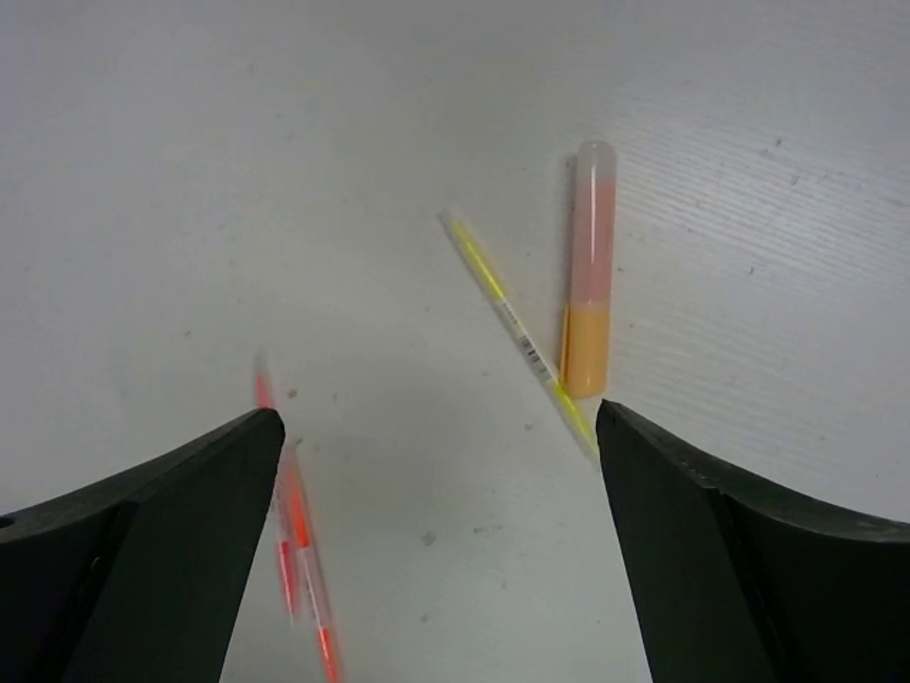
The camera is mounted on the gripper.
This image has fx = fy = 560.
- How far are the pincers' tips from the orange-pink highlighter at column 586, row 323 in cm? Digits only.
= 13.5
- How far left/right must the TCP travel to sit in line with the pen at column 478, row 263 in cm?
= 1.6 right
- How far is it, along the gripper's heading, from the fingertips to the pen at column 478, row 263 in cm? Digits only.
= 13.3
